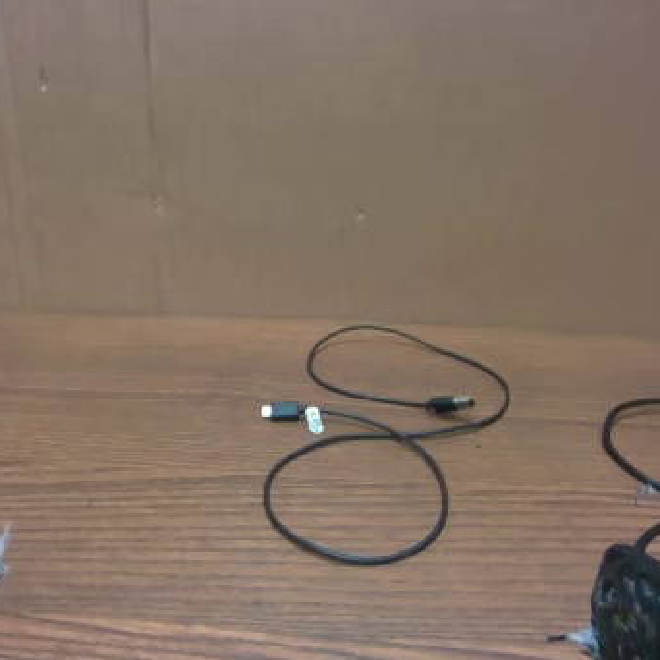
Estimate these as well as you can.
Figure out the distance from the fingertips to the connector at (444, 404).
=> approximately 15.5 inches
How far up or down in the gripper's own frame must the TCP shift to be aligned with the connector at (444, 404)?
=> down: 6.5 inches
